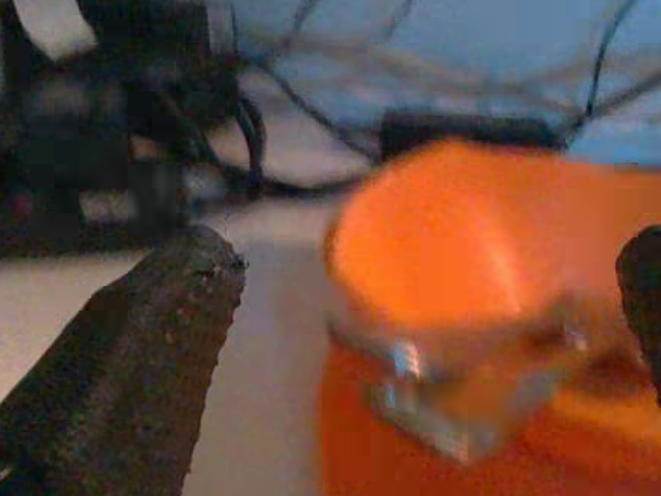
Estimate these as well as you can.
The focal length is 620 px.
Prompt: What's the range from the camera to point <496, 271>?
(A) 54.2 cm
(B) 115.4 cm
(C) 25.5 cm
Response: C

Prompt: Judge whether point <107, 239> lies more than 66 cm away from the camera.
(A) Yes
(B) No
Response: B

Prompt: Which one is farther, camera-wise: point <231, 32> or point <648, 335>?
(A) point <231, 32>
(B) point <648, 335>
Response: A

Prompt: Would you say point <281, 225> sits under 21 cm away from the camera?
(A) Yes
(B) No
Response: B

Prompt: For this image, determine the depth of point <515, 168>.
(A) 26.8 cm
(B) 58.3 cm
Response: A

